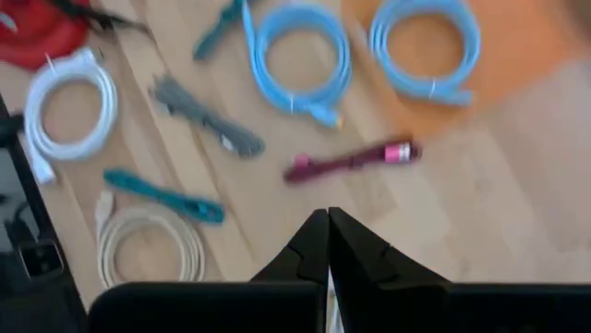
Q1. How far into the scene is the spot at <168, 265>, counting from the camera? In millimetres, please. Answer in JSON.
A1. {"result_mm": 382}

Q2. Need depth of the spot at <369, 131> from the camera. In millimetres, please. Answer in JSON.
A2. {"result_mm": 378}

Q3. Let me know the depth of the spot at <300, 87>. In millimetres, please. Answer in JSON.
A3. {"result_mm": 387}

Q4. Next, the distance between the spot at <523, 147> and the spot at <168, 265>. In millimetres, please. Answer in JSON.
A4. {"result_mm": 468}

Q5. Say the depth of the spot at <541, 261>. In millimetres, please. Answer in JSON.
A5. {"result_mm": 353}

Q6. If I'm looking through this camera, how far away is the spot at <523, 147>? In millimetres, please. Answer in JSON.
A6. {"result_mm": 363}

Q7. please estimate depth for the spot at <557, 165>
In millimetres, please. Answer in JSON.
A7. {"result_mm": 359}

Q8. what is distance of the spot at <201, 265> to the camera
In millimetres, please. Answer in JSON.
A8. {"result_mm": 373}

